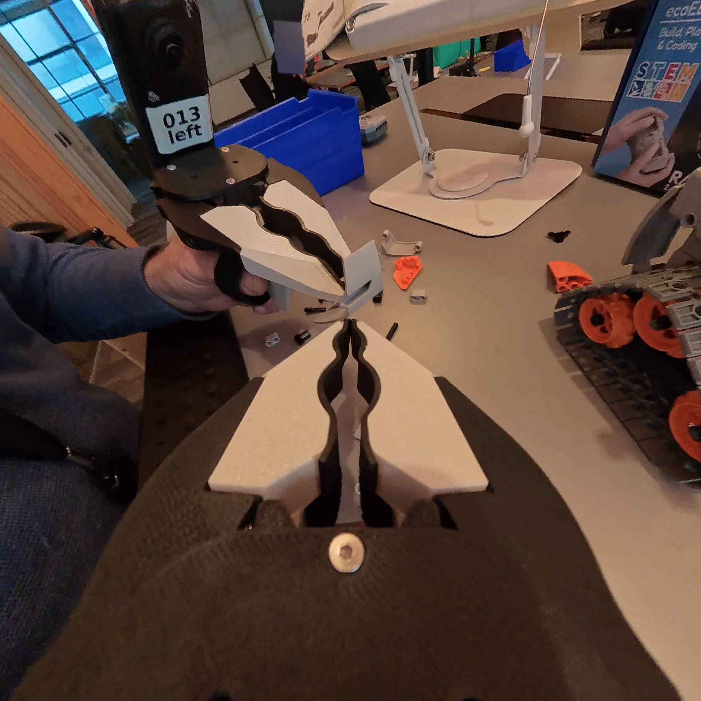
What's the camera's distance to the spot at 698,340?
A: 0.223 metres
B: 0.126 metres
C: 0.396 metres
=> B
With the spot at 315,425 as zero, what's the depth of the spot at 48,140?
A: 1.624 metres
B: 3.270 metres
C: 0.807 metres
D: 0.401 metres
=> B
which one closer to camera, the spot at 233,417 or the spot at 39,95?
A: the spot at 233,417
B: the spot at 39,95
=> A
